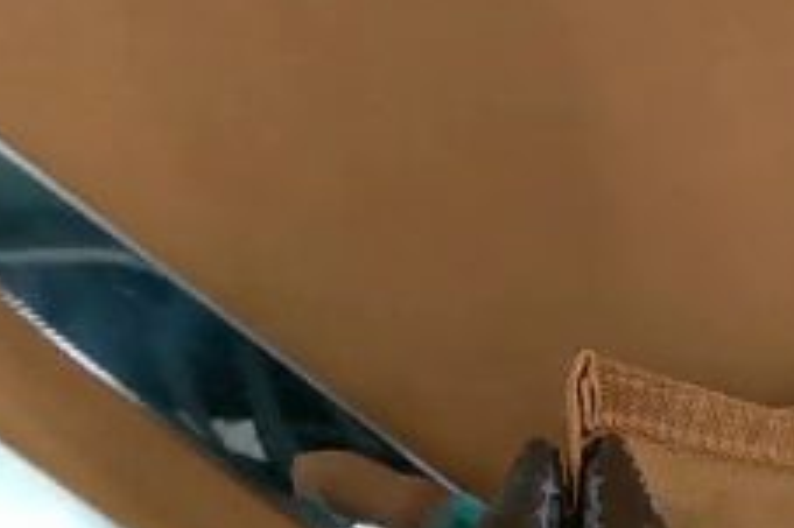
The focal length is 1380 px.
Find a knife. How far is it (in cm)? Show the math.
Location: (57, 264)
Edges: (46, 335), (122, 234)
Span in pixels = √((122 - 46)² + (335 - 234)²) = 126 px
Actual span ≈ 1.8 cm
Distance = focal length × actual span / span in pixels = 1380 × 1.8 / 126 = 19.7 cm
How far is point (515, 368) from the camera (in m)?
0.215
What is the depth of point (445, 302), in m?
0.212
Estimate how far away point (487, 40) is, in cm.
22.4
